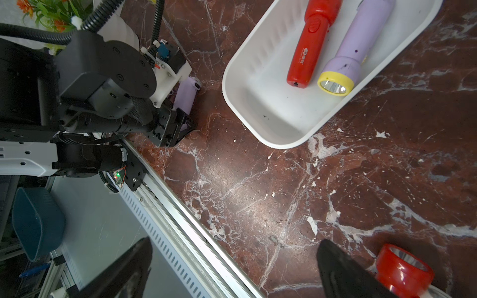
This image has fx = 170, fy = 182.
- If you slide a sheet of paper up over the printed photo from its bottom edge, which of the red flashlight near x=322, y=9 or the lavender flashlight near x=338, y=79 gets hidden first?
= the lavender flashlight
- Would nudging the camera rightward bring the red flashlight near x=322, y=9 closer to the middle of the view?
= yes
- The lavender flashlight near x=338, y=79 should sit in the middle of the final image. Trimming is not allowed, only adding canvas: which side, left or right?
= right
